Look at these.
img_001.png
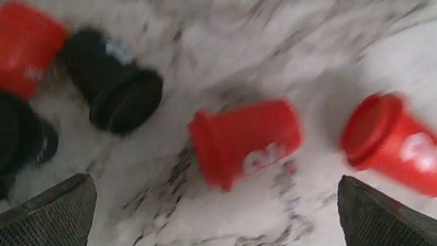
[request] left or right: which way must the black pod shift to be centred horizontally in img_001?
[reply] right
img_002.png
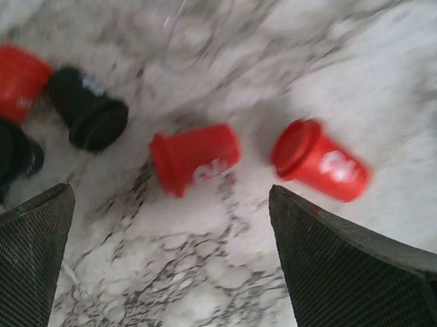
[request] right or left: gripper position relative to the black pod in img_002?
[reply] right
